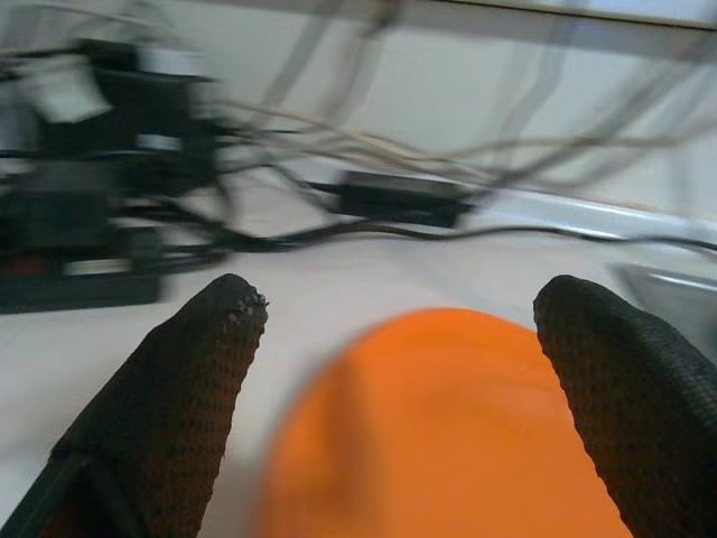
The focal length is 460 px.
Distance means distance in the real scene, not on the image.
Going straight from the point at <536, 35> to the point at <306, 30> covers 8.7 in.
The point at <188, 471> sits 2.6 in from the camera.
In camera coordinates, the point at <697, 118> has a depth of 16.4 in.
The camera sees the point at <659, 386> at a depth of 2.5 in.
